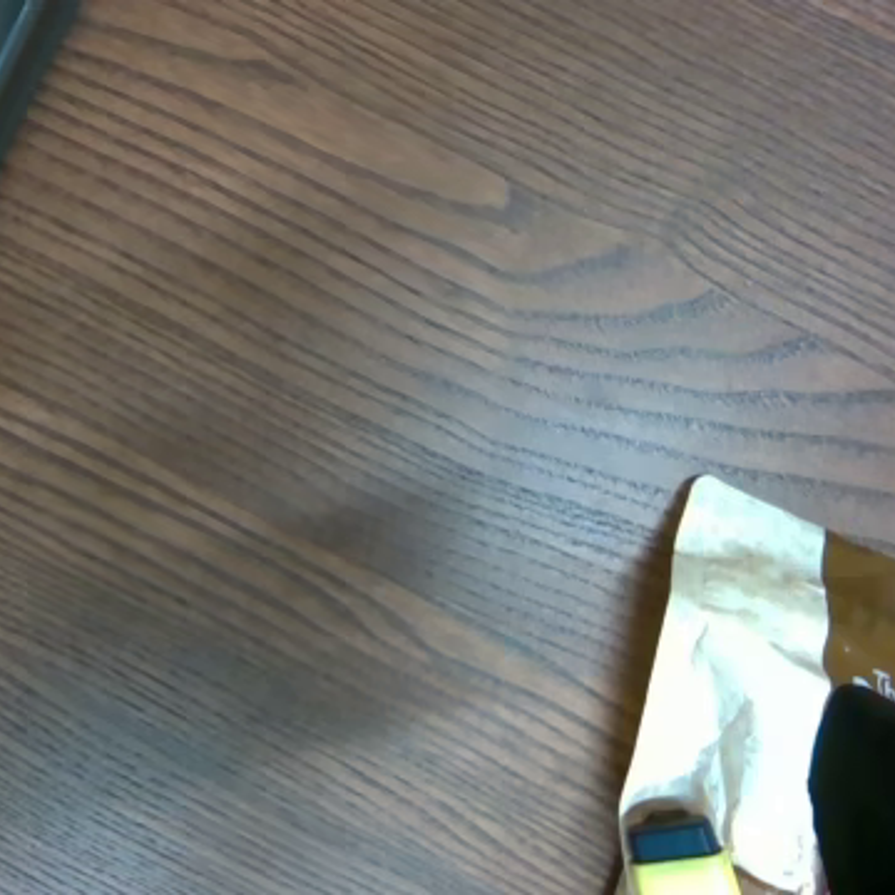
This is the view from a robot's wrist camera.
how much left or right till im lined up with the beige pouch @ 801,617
128 mm to the right

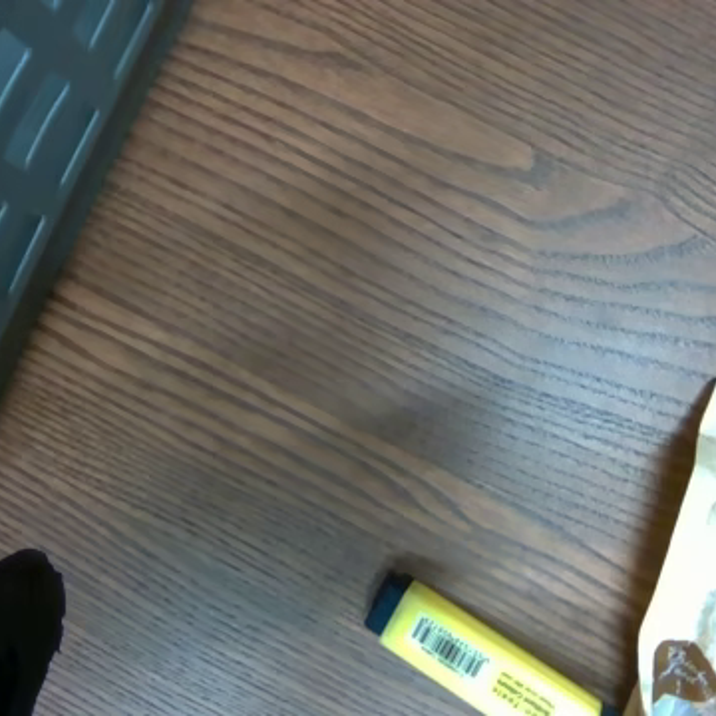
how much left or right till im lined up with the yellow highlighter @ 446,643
14 mm to the right

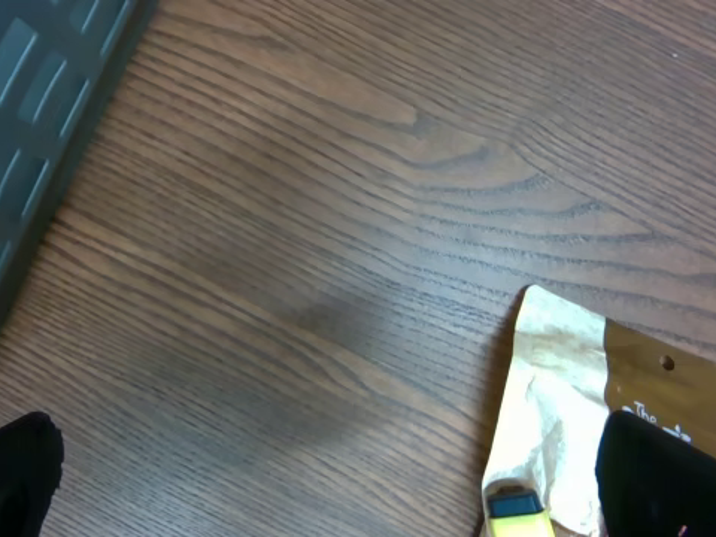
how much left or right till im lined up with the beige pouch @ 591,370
128 mm to the right

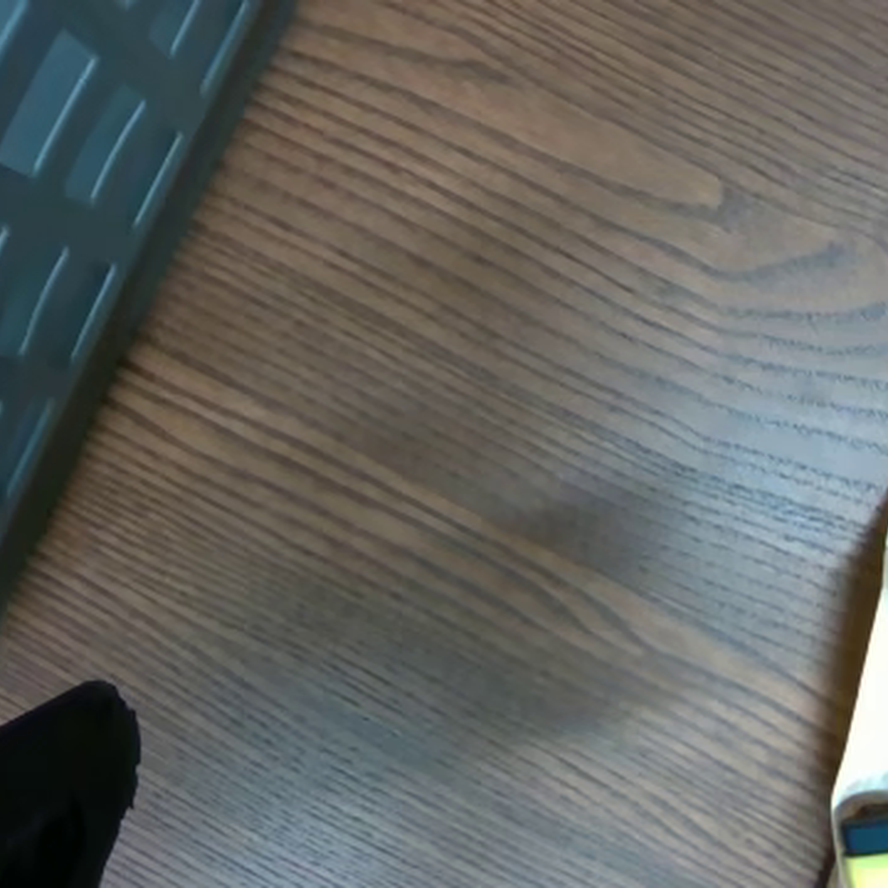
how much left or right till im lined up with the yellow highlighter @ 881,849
85 mm to the right

